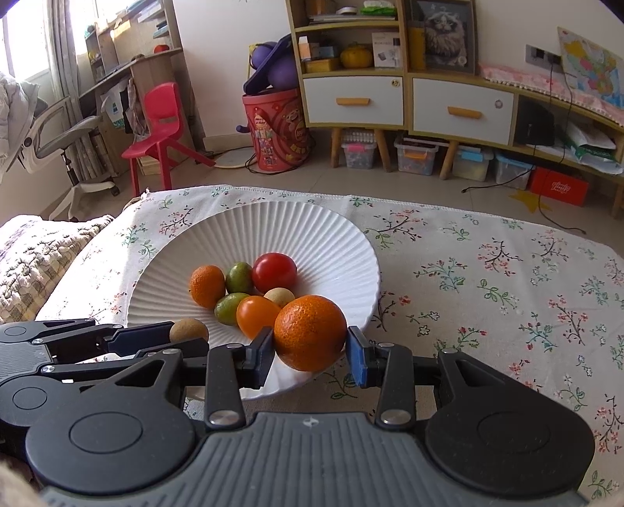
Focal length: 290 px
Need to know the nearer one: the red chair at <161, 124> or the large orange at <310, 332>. The large orange is closer to the camera.
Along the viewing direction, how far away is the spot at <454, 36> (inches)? Roughly 29.4 in.
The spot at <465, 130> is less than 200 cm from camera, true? yes
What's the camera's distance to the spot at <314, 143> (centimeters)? 123.7 cm or so.
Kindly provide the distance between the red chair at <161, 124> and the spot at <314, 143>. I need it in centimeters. Around 78.4 cm, point to point.
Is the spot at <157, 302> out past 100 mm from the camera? yes
